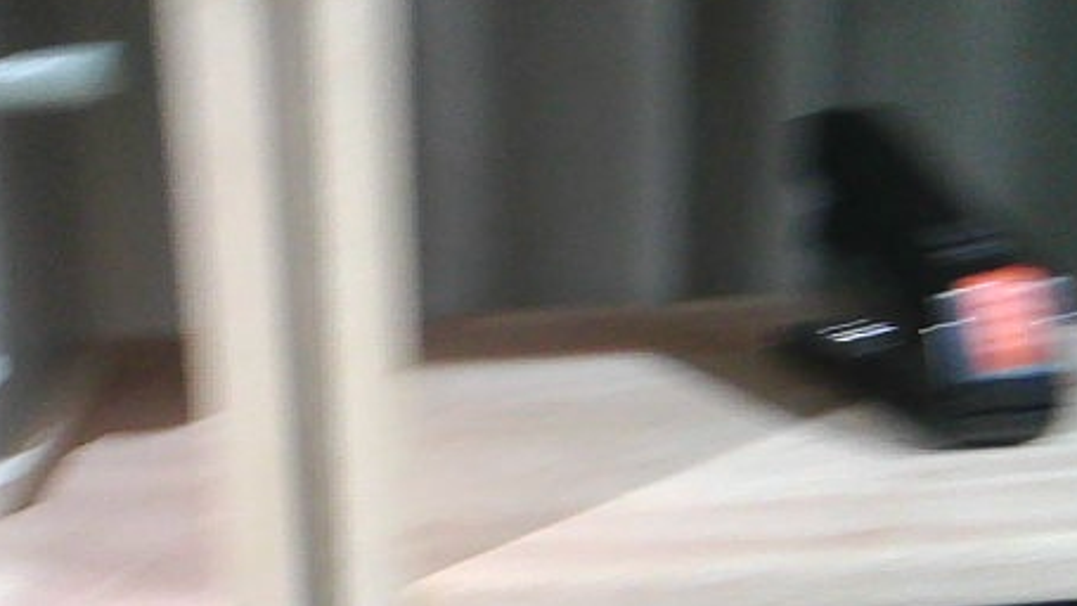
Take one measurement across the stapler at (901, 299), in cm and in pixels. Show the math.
True size ≈ 7.1 cm
Edge pixels: (832, 373), (976, 219)
Size in pixels = sqrt((976 - 832)^2 + (373 - 219)^2) = 211 px
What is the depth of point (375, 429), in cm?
25.0
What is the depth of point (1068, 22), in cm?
64.4
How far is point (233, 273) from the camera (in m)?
0.23
